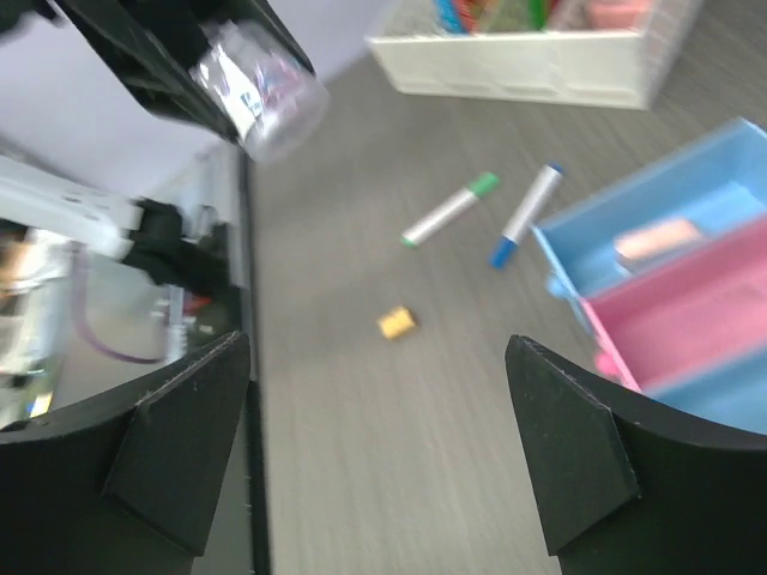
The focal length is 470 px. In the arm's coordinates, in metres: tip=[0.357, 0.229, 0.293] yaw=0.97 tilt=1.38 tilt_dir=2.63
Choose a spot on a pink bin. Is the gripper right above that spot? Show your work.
Pink bin: pixel (688, 316)
Where the gripper would land: (537, 459)
Error right in the image ≈ 0.131 m
Error up in the image ≈ 0.096 m
Image right, in the arm's axes = (cos(yaw), sin(yaw)) = (cos(0.97), sin(0.97)) = (0.565, 0.825)
Image up, in the arm's axes = (-sin(yaw), cos(yaw)) = (-0.825, 0.565)
Move = error right · image right + error up · image up = 0.131 · (0.565, 0.825) + 0.096 · (-0.825, 0.565) = (-0.005, 0.162) m
New position = tip + move = (0.357, 0.229) + (-0.005, 0.162) = (0.352, 0.391) m
Distance to move = √((-0.005)² + 0.162²) = 0.162 m
Lined up (within 0.02 m)? 0.162 ≥ 0.02, so no
